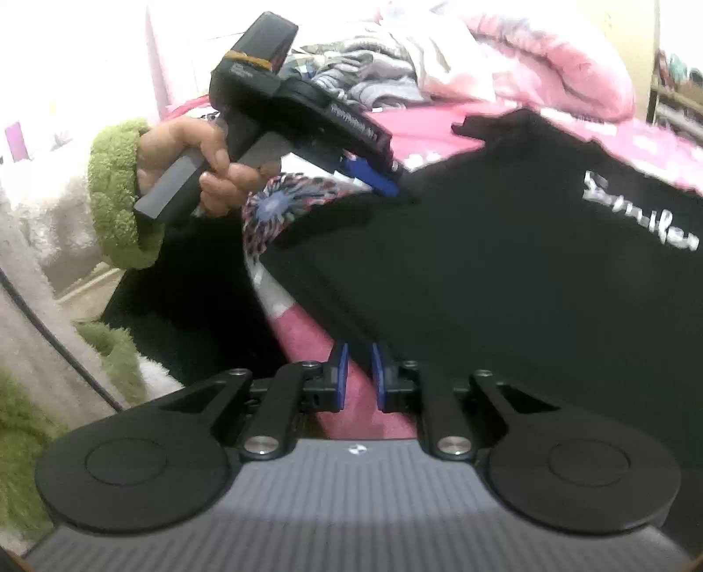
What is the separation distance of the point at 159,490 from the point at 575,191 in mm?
396

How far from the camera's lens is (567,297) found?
18.1 cm

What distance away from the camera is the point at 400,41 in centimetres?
61.1

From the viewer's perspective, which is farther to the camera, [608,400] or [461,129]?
[461,129]

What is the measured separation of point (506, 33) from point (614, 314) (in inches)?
31.82

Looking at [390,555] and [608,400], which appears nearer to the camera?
[390,555]

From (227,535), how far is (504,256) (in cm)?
22.4

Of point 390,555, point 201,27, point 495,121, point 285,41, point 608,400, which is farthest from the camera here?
point 201,27

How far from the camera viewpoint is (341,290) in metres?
0.202

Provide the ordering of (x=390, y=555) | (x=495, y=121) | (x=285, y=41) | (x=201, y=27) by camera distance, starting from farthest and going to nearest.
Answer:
(x=201, y=27), (x=495, y=121), (x=285, y=41), (x=390, y=555)

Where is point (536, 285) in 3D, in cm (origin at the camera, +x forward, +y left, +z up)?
(19.1, -11.5, -0.7)

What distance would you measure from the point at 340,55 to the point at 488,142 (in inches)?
15.90

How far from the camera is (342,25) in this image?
42.34 inches

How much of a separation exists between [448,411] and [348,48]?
855mm

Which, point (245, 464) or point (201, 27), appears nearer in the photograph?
point (245, 464)

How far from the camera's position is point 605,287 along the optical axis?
0.603 ft

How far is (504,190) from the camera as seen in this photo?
0.294 meters

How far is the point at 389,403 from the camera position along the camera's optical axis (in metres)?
0.094

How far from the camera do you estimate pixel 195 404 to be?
71 mm

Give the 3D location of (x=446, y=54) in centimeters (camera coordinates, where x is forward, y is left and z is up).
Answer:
(54.5, -18.1, 44.8)

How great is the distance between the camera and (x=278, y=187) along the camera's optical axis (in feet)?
1.007

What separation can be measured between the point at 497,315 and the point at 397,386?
106mm

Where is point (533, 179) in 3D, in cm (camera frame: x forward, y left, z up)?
(31.4, -19.3, 10.4)
